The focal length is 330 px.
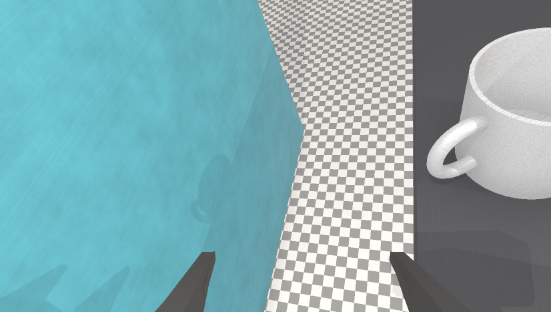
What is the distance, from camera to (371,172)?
3.353 feet

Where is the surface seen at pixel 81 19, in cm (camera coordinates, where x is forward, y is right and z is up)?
(37.7, -22.2, 15.6)

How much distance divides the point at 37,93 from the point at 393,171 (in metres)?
0.90

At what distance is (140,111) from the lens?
46.3 cm

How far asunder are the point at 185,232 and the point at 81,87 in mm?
283

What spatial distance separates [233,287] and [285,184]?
383mm

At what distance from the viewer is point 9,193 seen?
1.020 feet

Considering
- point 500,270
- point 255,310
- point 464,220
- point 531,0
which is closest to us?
point 500,270

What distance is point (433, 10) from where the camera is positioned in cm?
38.0

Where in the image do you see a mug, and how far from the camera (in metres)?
[503,135], 0.199 metres

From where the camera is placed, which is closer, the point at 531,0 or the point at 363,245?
the point at 531,0

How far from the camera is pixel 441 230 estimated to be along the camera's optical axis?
238 mm

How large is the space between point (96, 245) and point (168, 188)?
141 millimetres

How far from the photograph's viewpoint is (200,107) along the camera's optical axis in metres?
0.60

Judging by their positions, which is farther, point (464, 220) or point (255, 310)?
point (255, 310)

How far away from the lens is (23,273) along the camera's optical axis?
0.32 meters

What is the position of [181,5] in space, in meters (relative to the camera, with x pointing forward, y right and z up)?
(0.543, -0.155, 0.248)

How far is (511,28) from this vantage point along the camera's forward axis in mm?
329
